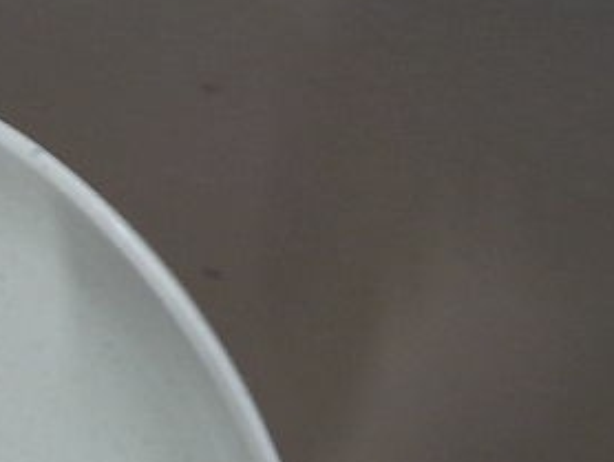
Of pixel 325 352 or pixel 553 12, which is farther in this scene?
pixel 325 352

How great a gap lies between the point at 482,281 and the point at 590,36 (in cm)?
6.6

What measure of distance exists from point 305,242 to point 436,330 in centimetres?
4.1

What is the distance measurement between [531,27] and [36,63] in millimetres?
141

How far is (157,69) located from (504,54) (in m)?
0.095

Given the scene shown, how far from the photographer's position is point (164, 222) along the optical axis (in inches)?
11.26

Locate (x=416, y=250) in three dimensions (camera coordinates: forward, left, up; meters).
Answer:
(0.267, -0.028, -0.005)

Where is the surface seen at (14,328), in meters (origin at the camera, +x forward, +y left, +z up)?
(0.189, 0.055, -0.018)

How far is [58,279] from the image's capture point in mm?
186

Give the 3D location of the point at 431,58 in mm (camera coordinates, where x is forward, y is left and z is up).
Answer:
(262, -32, 44)

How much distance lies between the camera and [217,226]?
0.924 ft

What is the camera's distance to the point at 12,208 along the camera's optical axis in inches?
7.37

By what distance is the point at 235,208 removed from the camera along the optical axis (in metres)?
0.280

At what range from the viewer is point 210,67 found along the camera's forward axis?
0.279 m

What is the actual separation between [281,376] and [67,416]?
0.324 feet

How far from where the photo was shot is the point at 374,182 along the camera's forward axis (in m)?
0.268

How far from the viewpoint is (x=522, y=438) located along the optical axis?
26.2 centimetres

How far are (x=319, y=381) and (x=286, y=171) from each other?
0.057 meters

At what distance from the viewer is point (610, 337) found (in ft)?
0.835
